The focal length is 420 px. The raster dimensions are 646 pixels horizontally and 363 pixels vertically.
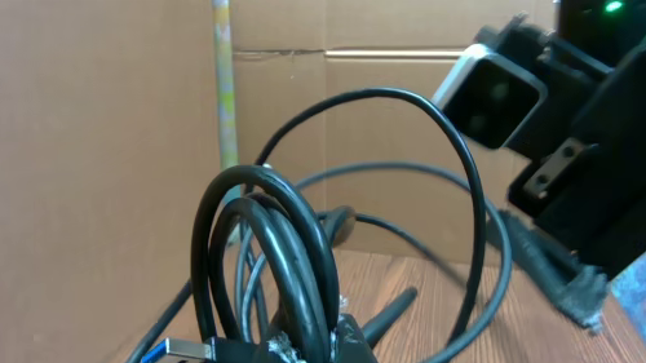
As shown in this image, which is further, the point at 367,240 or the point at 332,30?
the point at 367,240

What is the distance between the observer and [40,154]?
1.655 feet

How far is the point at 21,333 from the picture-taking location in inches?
19.59

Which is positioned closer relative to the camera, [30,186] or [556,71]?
[556,71]

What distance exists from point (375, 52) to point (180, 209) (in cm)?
48.1

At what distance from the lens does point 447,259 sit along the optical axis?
907mm

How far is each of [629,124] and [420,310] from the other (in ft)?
1.991

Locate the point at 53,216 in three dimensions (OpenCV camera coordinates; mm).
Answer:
(-340, 44, 527)

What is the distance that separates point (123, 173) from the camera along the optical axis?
0.639 meters

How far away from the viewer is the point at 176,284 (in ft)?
2.593

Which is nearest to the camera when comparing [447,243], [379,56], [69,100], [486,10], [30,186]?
[30,186]

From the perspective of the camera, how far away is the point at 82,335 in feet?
1.912

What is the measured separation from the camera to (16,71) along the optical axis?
467 millimetres

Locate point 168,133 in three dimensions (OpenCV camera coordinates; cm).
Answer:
(-27.0, -8.3, 73.4)

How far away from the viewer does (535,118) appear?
21.6 cm

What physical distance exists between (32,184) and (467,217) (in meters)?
0.747

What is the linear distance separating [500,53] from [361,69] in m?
0.654

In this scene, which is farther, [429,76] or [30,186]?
[429,76]

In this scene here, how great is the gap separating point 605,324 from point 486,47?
2.301 ft

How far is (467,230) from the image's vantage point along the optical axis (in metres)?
0.877

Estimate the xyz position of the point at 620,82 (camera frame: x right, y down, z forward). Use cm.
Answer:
(13.5, -4.5, 18.9)

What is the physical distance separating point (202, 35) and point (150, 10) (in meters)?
0.152

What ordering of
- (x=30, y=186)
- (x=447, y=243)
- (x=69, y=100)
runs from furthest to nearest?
(x=447, y=243) > (x=69, y=100) > (x=30, y=186)
